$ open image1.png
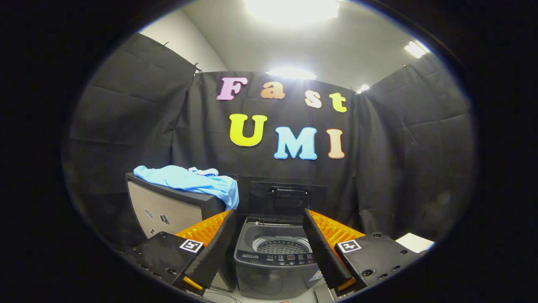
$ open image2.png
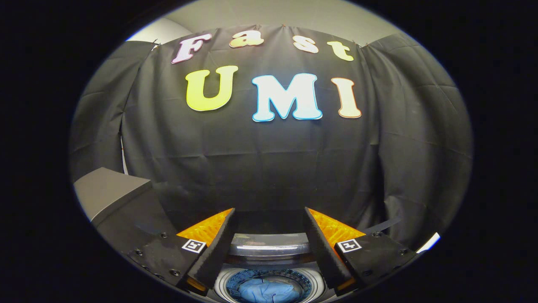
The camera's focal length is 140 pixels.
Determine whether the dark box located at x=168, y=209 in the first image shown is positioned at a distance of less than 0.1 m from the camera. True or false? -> False
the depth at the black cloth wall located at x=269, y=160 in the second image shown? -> Around 0.703 m
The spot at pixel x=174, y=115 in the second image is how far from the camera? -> Around 0.631 m
